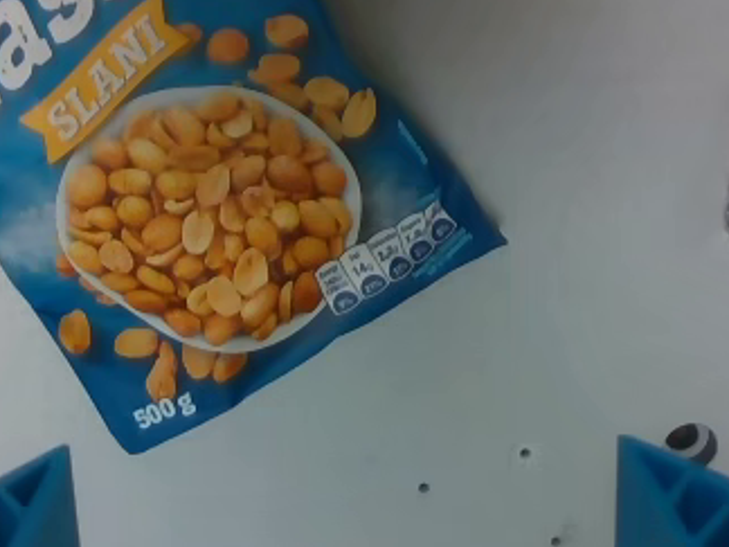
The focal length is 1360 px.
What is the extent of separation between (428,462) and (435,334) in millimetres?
47

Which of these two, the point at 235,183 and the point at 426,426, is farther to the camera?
the point at 426,426

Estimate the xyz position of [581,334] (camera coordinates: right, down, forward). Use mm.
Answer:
(71, 20, 447)

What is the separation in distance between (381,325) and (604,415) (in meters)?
0.082

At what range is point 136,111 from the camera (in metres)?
0.381

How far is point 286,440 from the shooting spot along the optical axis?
45.3 centimetres

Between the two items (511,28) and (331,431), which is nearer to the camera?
(511,28)

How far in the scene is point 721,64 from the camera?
0.421m

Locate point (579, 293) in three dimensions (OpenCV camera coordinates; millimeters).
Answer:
(69, 7, 443)

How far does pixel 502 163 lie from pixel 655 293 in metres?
0.068

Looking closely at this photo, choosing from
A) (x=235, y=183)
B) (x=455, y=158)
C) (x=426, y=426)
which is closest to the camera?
(x=235, y=183)

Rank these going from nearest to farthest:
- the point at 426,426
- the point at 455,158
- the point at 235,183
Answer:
1. the point at 235,183
2. the point at 455,158
3. the point at 426,426

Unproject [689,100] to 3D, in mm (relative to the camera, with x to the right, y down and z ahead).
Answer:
(98, -52, 424)

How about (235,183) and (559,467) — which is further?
(559,467)

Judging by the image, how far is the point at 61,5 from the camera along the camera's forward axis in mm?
371

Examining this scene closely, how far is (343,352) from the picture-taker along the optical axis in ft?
1.458

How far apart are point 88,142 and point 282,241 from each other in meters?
0.063

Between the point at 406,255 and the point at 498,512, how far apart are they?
0.358 ft

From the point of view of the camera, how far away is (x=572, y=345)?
0.449 m

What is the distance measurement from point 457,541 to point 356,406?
0.063 m

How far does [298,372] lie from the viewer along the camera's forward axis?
44.5cm

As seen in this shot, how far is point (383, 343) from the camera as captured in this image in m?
0.444

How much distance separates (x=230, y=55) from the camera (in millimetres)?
374
